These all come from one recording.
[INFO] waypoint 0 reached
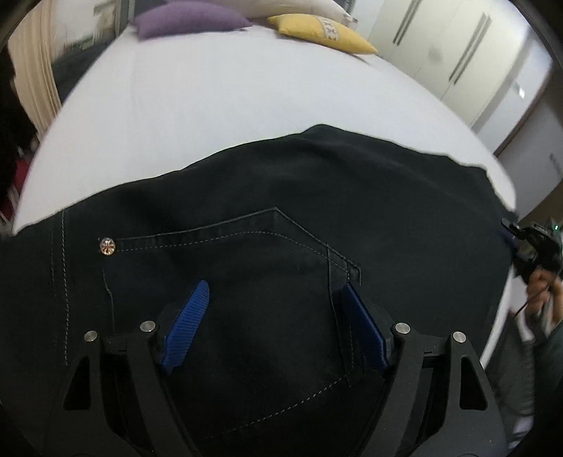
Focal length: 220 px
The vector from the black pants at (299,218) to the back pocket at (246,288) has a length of 58 millimeters.
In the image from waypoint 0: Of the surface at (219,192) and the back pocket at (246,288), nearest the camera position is the back pocket at (246,288).
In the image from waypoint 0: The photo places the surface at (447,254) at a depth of 149 millimeters.
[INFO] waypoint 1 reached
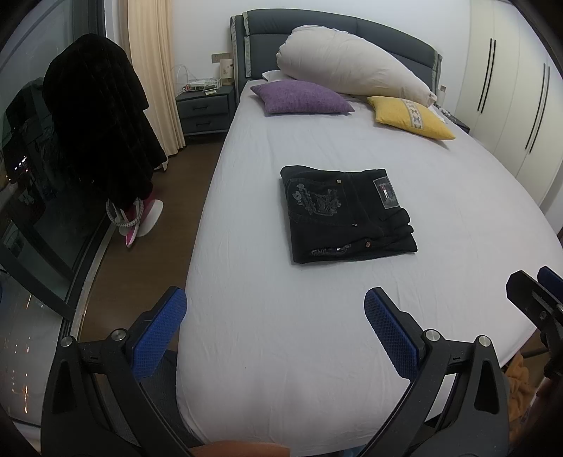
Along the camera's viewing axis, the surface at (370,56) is 964 millimeters out.
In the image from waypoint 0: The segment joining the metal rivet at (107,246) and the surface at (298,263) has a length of 123 millimeters.
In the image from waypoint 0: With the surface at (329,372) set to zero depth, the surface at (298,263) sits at 31 millimeters.
